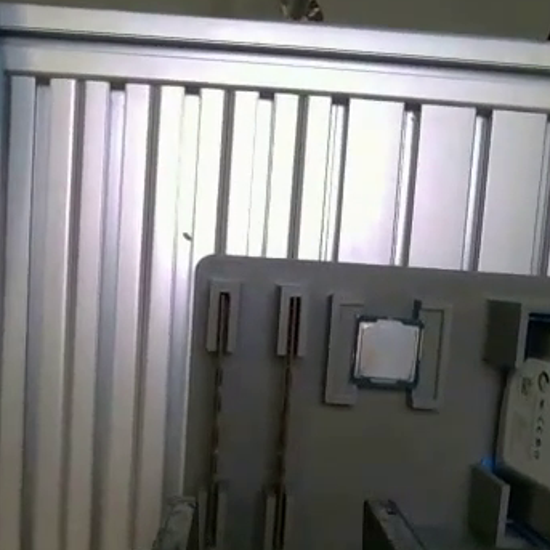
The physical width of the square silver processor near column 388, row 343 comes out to 3.4 cm.
